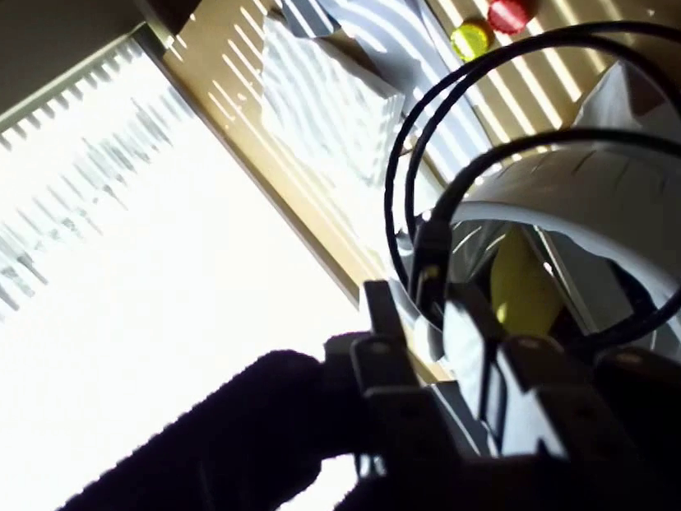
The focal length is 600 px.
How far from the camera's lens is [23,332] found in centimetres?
70.2

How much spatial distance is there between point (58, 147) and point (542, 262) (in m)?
0.573

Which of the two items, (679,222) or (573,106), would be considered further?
(573,106)

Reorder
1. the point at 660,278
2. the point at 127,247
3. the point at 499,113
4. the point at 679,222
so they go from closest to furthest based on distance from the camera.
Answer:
the point at 660,278, the point at 679,222, the point at 499,113, the point at 127,247

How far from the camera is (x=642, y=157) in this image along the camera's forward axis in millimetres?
449

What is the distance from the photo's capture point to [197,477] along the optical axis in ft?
0.292

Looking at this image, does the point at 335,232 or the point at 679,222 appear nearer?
the point at 679,222

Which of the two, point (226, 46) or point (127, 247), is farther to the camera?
point (127, 247)

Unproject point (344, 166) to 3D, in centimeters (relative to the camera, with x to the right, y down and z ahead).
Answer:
(0.4, -10.2, 69.2)

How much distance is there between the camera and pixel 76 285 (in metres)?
0.733

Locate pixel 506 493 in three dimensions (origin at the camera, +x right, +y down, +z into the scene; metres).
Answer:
(0.024, 0.035, 0.090)

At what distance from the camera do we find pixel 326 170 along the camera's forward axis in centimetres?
72.3

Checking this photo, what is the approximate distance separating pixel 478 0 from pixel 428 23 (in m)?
0.051

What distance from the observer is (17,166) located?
0.696 m

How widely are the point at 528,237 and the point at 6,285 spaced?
582 millimetres

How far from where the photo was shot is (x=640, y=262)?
14.08 inches

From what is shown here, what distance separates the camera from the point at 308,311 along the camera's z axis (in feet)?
2.973

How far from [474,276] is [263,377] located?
1.411 feet

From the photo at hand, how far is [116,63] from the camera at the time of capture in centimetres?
76.4

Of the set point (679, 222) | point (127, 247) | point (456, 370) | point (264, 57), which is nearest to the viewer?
point (456, 370)

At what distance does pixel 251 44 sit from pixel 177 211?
253 millimetres

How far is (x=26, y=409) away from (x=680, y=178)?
2.334 ft

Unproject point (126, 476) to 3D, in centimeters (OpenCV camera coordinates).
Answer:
(-3.2, 3.3, 8.9)
